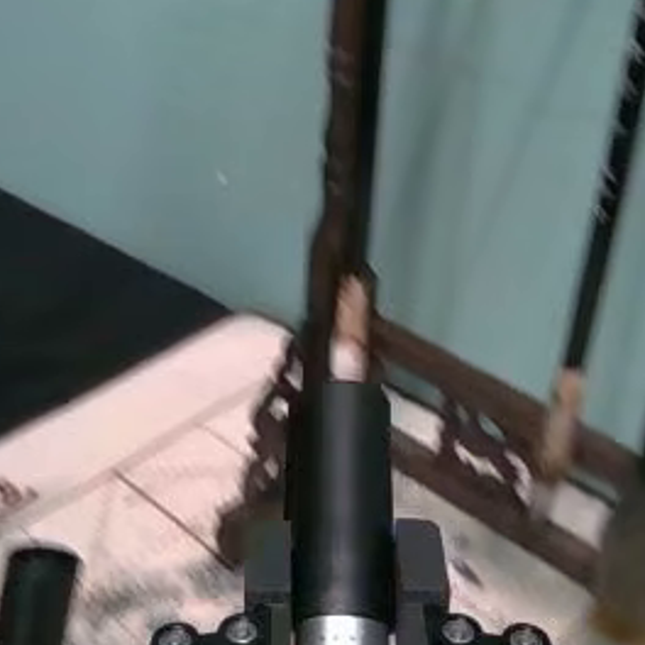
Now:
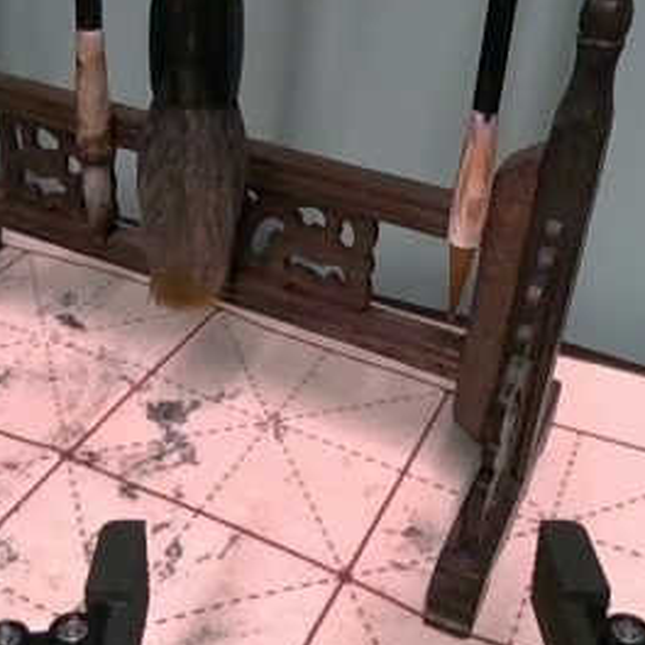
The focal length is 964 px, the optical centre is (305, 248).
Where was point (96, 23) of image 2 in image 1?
[578, 362]
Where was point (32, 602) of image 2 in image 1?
out of view
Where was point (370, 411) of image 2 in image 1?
out of view
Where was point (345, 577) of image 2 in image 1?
out of view
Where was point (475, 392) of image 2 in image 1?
out of view
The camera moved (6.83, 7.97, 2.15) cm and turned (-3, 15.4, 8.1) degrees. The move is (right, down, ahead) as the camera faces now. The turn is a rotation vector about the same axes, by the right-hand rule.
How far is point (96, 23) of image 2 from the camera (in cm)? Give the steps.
Same point in image 1: (578, 362)
Lens distortion: small
With the camera's turn undone = (578, 362) rotated by (3, -15.4, -8.1) degrees = (321, 288)
Shift in y = 288 - 23 = 265 px
Pixels from centre = 288 - 248 = 40 px
Depth = (focal length * move down - pixels from centre * move ahead) / shift = (964 * 7.97 - 40 * 2.15) / 265 = (7683.08 - 86) / 265 = 7597.08 / 265 = 28.7 cm
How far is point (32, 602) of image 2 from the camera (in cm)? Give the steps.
Same point in image 1: out of view, so can't triangulate
Depth ~ 26.9 cm
